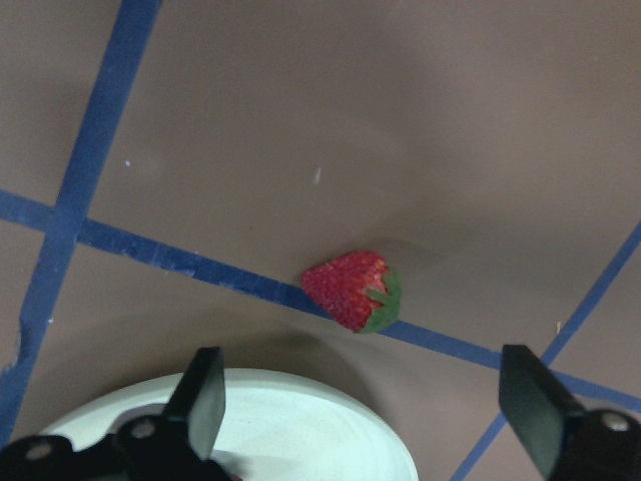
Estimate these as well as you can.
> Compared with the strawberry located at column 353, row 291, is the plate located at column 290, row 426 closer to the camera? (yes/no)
no
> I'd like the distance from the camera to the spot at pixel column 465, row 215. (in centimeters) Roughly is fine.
20cm or so.
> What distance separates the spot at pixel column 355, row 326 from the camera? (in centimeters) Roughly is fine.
I'd say 17cm.
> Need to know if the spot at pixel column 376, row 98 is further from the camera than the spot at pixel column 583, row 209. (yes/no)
no
